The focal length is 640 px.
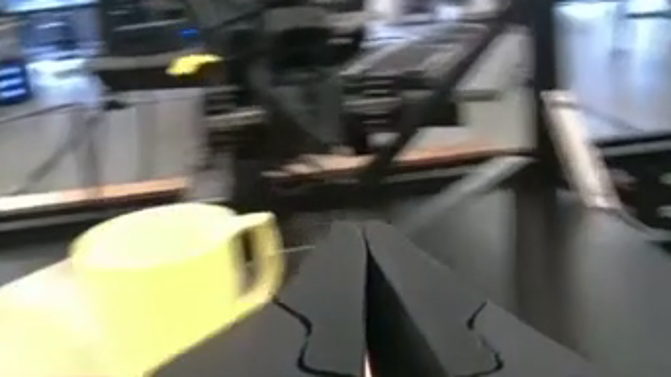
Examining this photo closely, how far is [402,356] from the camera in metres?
0.079

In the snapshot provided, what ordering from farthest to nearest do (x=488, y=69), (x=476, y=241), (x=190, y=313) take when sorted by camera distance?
1. (x=488, y=69)
2. (x=476, y=241)
3. (x=190, y=313)

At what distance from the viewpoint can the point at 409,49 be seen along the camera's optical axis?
4.083ft

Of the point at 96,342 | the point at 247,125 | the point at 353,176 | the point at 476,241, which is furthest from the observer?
the point at 353,176

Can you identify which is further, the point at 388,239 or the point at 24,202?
the point at 24,202

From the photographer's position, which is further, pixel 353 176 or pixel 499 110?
pixel 499 110

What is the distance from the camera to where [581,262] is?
0.574m

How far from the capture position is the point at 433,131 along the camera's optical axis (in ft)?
3.440

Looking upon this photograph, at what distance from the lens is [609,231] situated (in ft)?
2.064

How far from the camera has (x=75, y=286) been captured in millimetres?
515

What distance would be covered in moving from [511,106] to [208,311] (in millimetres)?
780

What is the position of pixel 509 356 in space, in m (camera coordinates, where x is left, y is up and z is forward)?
(-0.017, -0.016, 0.064)

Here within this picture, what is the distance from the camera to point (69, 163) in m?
4.049

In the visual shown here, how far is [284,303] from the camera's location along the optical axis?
0.247 feet

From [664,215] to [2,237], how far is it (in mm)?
831

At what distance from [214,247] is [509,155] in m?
0.588

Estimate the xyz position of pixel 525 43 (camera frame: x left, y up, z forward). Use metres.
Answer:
(-0.223, 0.171, 0.747)

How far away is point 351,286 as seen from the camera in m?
0.080

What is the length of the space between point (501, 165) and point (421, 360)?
0.776 m

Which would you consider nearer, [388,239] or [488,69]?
[388,239]

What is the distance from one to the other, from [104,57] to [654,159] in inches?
38.71

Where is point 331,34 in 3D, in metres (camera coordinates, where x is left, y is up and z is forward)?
(0.004, 0.135, 0.544)

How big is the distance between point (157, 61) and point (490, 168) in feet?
2.211
